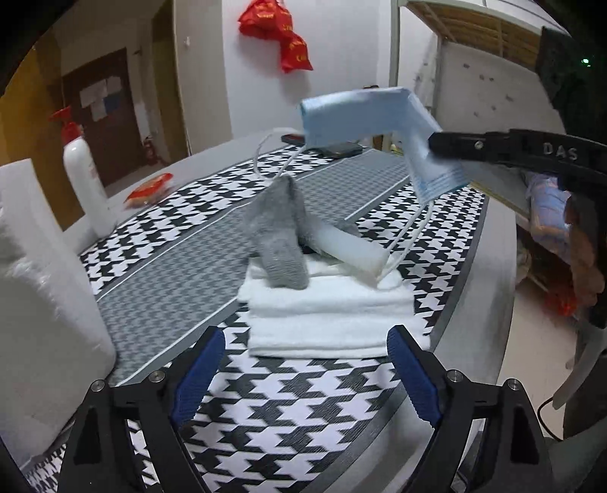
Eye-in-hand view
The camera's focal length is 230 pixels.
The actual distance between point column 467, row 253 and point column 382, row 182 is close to 157 millimetres.
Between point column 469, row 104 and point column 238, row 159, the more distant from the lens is point column 469, row 104.
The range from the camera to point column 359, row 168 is 334 millimetres.
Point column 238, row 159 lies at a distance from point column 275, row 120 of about 1179 millimetres.
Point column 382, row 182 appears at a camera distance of 301 millimetres.
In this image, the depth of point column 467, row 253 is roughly 200 millimetres.
